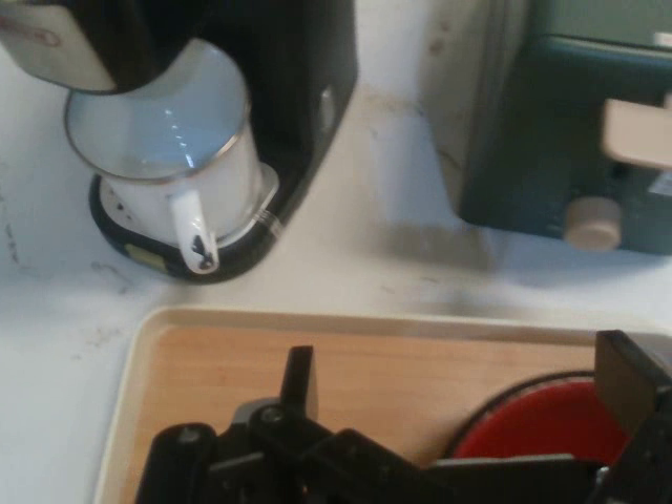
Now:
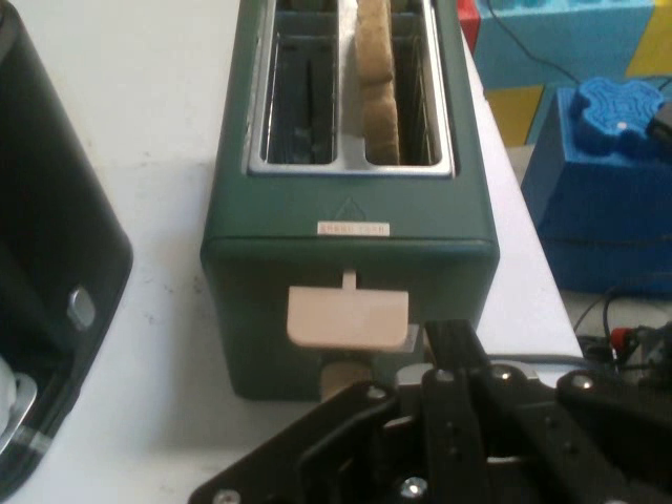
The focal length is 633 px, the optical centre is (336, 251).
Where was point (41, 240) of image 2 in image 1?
[318, 26]
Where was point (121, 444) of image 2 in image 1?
[346, 244]
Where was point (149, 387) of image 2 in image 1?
[372, 198]
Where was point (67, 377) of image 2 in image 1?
[303, 173]
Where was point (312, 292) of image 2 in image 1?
[633, 107]
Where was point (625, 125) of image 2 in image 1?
out of view
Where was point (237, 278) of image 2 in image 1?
[547, 84]
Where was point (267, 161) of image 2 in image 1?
out of view
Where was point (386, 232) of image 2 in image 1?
out of view
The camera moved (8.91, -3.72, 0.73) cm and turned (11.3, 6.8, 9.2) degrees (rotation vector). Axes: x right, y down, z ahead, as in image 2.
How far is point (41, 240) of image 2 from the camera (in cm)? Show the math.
Match in image 1: (318, 26)
Lens distortion: small
Corrected for the turn = (318, 26) rotated by (-11.3, -6.8, -9.2) degrees = (220, 168)
Shift in x = 220 − 41 = 179 px
Pixels from centre = 220 − 336 = -116 px
Depth = (focal length × move right − pixels from centre × move ahead) / shift = (633 × 8.91 − (-116) × 0.73) / 179 = (5640.03 − (-84.68)) / 179 = 5724.71 / 179 = 32.0 cm
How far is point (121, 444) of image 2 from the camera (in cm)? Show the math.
Match in image 1: (346, 244)
Lens distortion: small
Corrected for the turn = (346, 244) rotated by (-11.3, -6.8, -9.2) degrees = (279, 375)
Shift in x = 279 − 121 = 158 px
Pixels from centre = 279 − 336 = -57 px
Depth = (focal length × move right − pixels from centre × move ahead) / shift = (633 × 8.91 − (-57) × 0.73) / 158 = (5640.03 − (-41.61)) / 158 = 5681.64 / 158 = 36.0 cm
